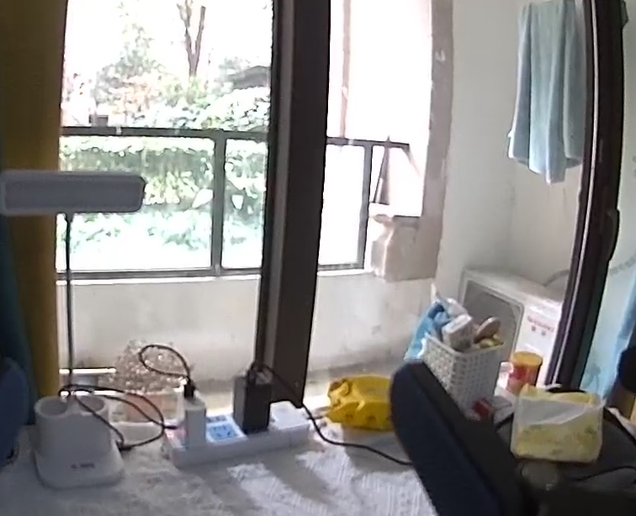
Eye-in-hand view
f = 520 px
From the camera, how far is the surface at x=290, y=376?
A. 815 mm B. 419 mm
A
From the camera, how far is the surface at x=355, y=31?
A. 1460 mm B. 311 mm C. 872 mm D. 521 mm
A
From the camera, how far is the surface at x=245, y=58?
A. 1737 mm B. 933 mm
B
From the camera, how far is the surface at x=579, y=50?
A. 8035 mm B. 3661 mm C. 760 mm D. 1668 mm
D
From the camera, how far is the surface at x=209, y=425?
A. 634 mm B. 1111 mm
A
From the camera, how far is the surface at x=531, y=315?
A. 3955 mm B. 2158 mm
B
